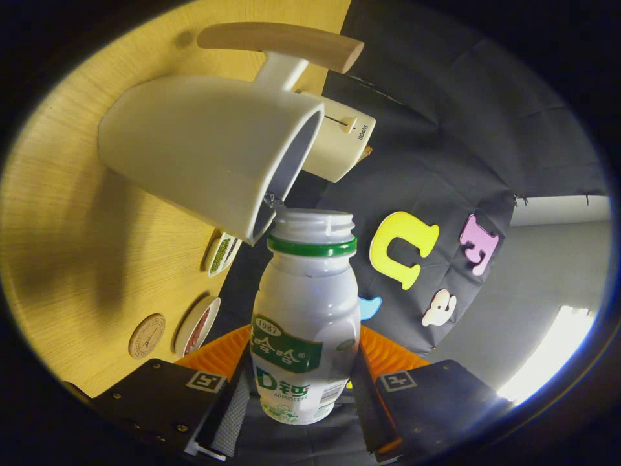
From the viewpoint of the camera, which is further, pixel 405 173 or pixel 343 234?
pixel 405 173

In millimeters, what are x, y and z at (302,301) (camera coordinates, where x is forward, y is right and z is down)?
(84, -3, 33)

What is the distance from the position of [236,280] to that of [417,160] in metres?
0.965

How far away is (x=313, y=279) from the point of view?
0.086 meters

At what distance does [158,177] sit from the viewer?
0.062 meters

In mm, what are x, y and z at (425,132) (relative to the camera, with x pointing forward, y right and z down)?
(852, 588, -596)

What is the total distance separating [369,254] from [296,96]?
2.551 feet

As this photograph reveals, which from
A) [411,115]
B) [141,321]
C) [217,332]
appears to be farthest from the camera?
[411,115]

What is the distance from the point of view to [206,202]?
0.064m

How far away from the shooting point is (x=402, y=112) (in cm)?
82.7

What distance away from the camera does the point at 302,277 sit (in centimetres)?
8.6

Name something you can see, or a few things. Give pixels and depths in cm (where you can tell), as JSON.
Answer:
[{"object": "bottle", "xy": [305, 317], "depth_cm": 8.2}, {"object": "cup", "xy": [209, 152], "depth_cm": 5.5}, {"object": "table", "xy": [74, 213]}, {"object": "coaster", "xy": [147, 336], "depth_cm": 17.4}]

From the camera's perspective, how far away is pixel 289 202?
28.42 inches

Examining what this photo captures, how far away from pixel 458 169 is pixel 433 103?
0.461 meters

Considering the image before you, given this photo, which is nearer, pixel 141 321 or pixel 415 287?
pixel 141 321

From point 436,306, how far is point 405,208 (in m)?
0.593

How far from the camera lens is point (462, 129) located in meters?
0.874

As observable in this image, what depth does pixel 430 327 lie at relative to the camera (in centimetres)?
87.6
